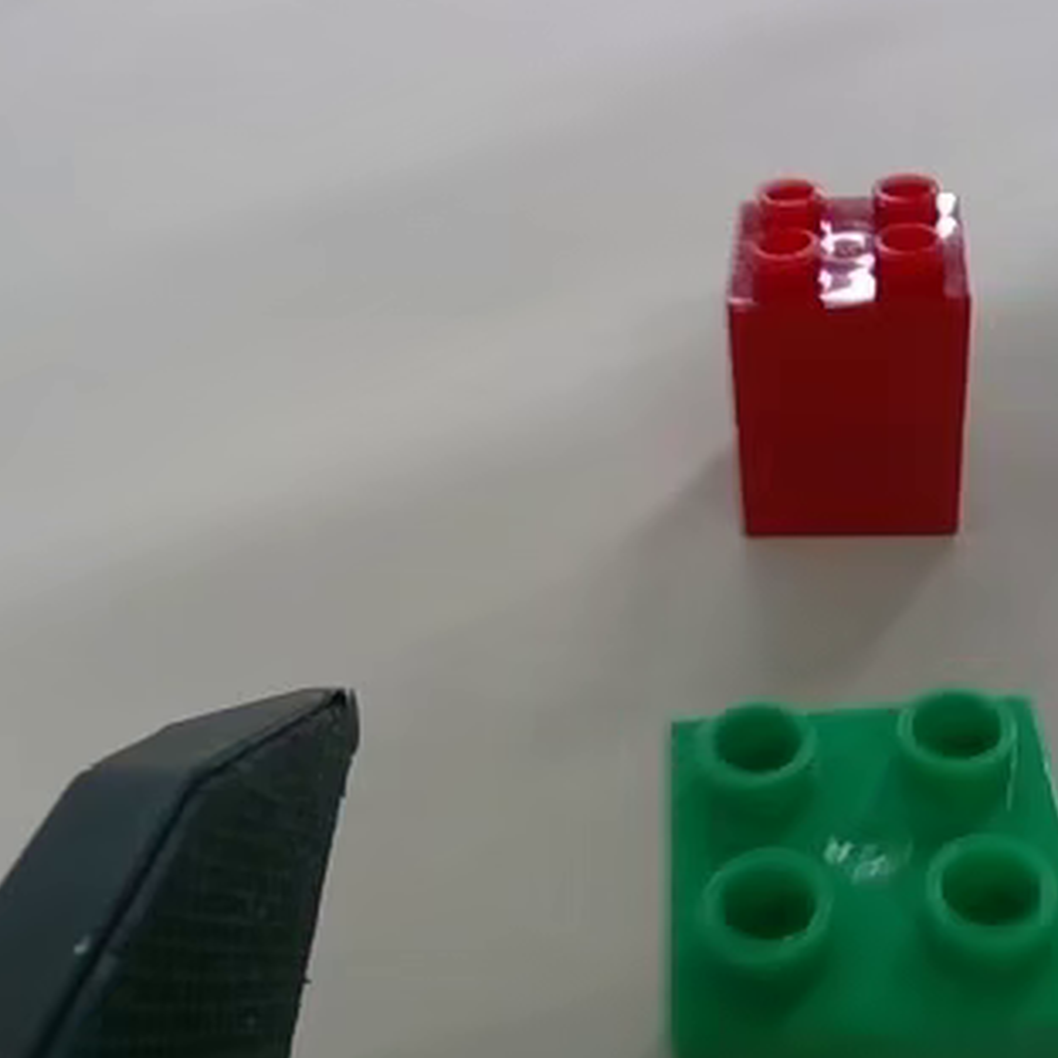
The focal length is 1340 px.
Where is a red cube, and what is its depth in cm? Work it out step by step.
Position in the image: (852, 357)
Endpoints: (847, 199), (853, 534)
Size in pixels = sqrt((853 - 847)**2 + (534 - 199)**2) = 335 px
Real size ~ 4.6 cm
Distance from the camera = focal length * real size / size in pixels = 1340 * 4.6 / 335 = 18.4 cm
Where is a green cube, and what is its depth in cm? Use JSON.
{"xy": [886, 964], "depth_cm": 9.5}
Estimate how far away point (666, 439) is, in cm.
20.9
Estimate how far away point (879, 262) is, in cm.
16.6
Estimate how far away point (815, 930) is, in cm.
9.3
